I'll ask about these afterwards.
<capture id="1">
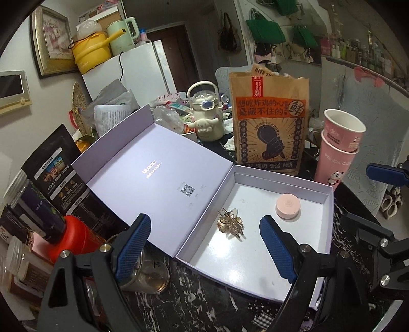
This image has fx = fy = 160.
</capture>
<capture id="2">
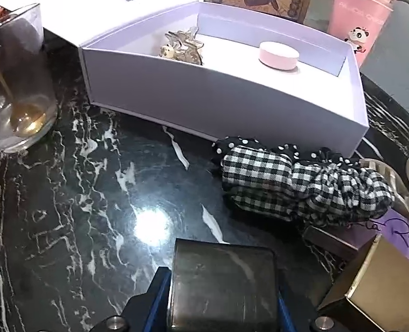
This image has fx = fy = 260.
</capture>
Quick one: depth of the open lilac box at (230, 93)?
0.160m
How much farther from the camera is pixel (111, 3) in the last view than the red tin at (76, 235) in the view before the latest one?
0.059m
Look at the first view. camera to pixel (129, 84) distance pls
0.735m
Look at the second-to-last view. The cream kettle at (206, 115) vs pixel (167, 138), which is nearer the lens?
pixel (167, 138)
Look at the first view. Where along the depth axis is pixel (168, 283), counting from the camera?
0.229m
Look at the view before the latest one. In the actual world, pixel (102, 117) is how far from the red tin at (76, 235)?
0.386m
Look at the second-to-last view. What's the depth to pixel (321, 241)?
0.199m
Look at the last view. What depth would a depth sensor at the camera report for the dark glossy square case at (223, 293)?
0.086m
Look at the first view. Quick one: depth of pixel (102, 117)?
0.406m
